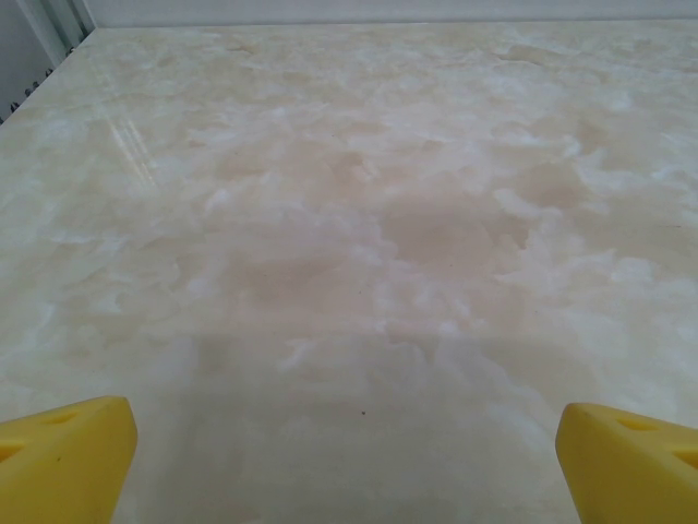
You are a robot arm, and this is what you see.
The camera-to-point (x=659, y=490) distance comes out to 6.6 centimeters.
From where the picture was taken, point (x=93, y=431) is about 8.2 centimeters away.
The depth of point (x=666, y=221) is 20.7 centimeters.
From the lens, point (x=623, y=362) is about 16.4 centimeters away.
